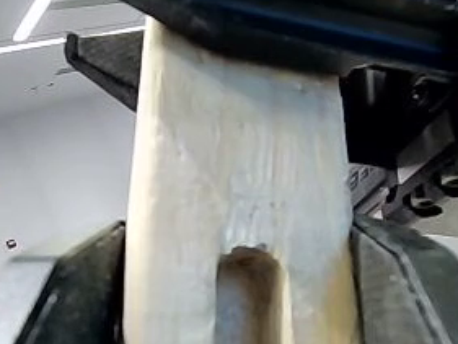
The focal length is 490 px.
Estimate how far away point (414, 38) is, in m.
0.095
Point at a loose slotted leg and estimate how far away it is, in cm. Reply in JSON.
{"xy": [238, 137], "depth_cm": 8.8}
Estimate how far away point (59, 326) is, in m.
0.063
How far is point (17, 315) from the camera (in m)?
0.060
